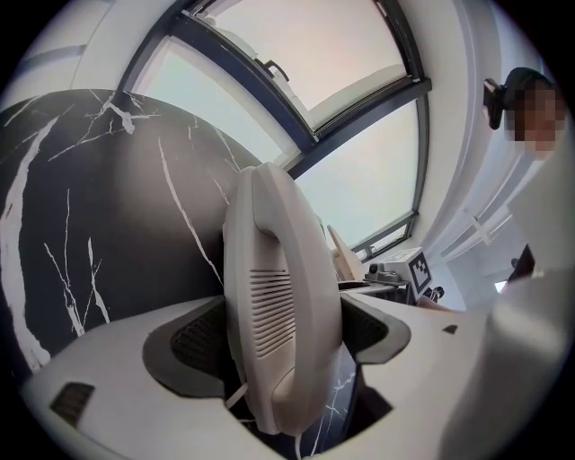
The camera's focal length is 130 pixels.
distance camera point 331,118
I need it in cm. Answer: 56.8
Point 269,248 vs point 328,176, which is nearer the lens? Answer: point 269,248
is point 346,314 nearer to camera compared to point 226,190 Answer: yes
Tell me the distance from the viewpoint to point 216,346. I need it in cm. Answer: 8.0
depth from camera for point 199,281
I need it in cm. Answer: 9.3
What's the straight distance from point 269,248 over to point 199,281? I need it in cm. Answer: 6.2
